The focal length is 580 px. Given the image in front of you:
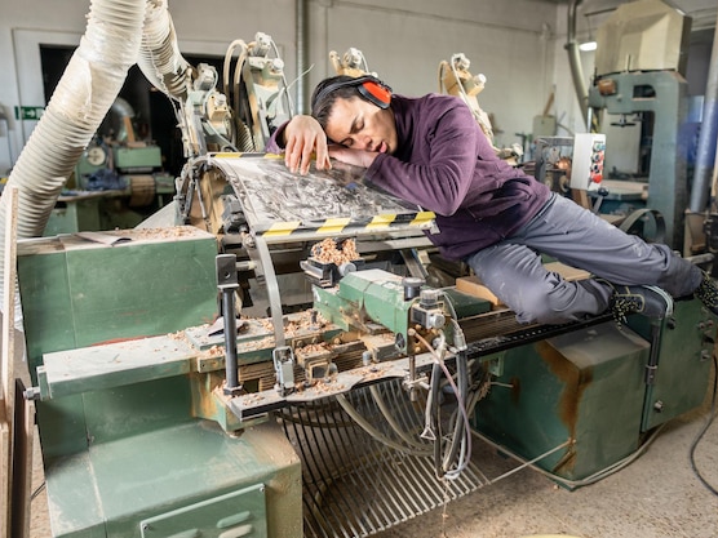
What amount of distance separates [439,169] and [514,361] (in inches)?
32.2

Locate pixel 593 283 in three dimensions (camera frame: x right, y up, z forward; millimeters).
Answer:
(736, -44, 1797)

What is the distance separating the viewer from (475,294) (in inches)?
70.8

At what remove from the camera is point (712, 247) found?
3081mm

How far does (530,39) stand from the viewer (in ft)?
24.3

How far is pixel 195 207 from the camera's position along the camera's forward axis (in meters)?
2.05

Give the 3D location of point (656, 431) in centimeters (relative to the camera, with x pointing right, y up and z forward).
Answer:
(111, -61, 213)

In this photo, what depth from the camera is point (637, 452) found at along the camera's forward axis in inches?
78.4

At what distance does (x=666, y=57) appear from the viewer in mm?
3659

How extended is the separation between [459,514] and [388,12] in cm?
581

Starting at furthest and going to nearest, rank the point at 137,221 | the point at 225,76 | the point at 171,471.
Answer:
the point at 137,221 > the point at 225,76 > the point at 171,471

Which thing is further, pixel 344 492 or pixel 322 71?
pixel 322 71

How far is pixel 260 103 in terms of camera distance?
8.33 ft

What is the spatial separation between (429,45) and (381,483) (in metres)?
5.89

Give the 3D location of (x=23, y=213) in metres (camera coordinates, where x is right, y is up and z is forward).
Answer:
(-0.84, 0.14, 1.48)

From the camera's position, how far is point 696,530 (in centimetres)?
163

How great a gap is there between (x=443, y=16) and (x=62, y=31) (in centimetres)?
400

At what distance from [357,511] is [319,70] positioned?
5179 millimetres

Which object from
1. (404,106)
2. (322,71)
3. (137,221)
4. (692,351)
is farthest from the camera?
(322,71)

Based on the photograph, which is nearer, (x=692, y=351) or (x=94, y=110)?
(x=94, y=110)

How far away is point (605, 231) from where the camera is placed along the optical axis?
6.00 feet

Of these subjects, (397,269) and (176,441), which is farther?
(397,269)

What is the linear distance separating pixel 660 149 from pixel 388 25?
146 inches
